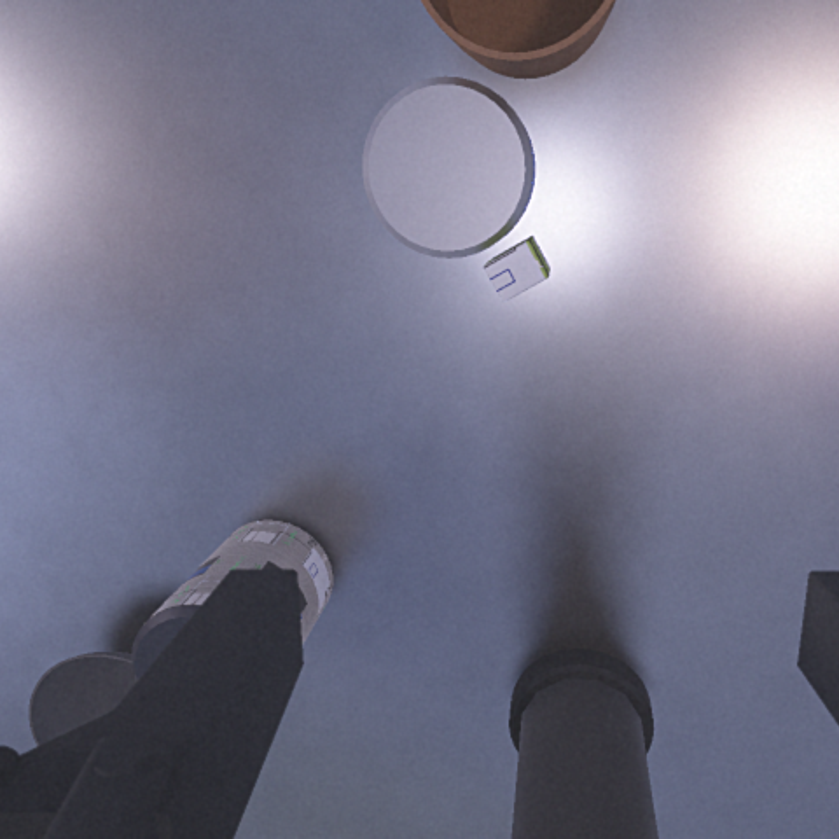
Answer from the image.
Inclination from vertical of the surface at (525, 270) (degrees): 90
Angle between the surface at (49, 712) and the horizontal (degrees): 58
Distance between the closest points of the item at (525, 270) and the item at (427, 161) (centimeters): 0.6
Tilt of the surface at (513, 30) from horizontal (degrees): 0
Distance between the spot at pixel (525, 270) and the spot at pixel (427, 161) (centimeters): 7.2
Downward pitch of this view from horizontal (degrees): 70
